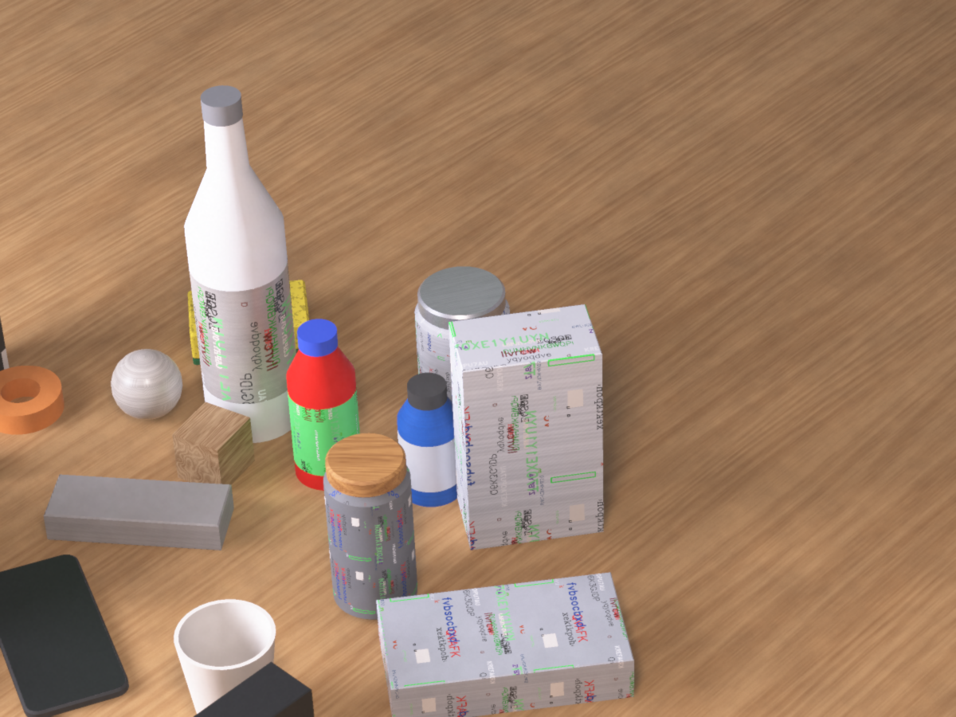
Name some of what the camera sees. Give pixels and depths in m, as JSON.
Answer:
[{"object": "box", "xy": [527, 425], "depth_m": 2.052}]

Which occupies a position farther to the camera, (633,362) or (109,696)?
(633,362)

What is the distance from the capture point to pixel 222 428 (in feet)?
7.128

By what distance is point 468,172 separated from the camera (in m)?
2.518

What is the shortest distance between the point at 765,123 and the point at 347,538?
0.746 meters

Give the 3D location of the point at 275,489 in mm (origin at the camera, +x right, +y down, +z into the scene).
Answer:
(-158, 102, 2180)

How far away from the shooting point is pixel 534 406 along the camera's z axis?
2.042 meters

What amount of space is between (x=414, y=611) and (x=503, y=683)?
0.304 ft

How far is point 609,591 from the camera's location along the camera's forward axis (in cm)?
202.1

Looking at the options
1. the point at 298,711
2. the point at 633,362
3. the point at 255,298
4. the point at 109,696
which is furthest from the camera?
the point at 633,362

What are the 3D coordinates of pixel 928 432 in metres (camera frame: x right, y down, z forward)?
(0.355, 0.059, 2.208)

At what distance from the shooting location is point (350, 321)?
234.9 centimetres

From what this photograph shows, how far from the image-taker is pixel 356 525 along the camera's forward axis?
78.62 inches

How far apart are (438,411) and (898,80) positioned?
719 mm

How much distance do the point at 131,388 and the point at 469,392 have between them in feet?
1.086

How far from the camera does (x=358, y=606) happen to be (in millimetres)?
2047

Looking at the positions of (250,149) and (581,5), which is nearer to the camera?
(250,149)

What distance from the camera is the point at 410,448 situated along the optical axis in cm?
212.7
